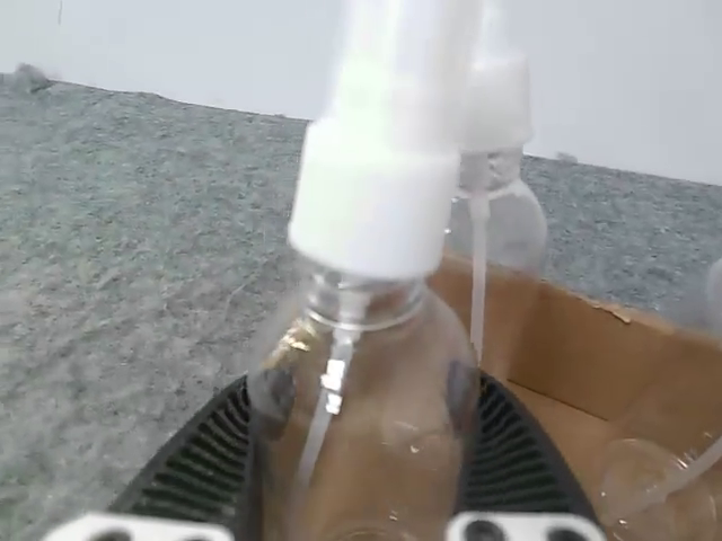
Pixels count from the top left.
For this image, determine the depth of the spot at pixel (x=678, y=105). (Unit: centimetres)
I'd say 25.1 centimetres.
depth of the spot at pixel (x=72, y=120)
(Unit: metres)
Roughly 0.321 metres from the viewpoint.
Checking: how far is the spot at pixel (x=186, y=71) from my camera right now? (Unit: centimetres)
Its depth is about 31.0 centimetres.
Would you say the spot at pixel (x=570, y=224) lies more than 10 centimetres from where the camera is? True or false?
true
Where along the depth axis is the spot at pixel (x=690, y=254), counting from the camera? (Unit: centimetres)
Estimated at 25.5 centimetres.
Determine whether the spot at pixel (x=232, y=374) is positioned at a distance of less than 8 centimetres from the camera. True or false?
false
